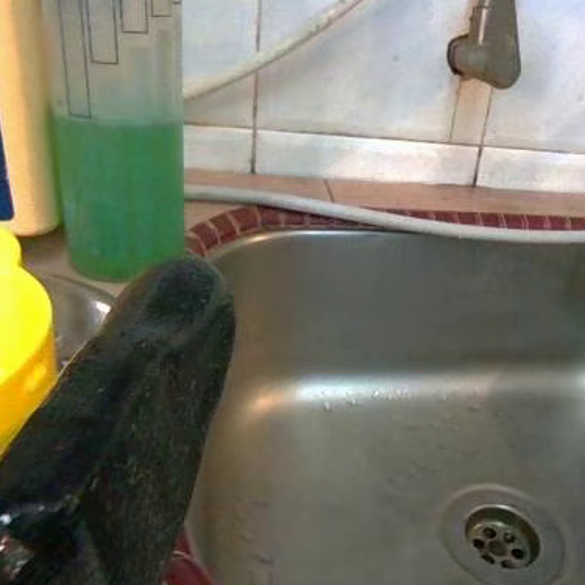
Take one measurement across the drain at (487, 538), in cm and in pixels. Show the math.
Physical size ≈ 8.2 cm
Opposite edges: (443, 538), (560, 538)
Size in the image = 560 - 443 = 117 px
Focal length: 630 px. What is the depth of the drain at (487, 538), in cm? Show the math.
Distance from the camera = focal length · physical size / size in the image = 630 · 8.2 / 117 = 44.2 cm
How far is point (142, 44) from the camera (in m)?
0.279
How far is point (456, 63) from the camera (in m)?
0.490
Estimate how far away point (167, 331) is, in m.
0.077
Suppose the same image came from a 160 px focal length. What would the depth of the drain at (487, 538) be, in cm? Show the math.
Distance from the camera = focal length · physical size / size in the image = 160 · 8.2 / 117 = 11.2 cm
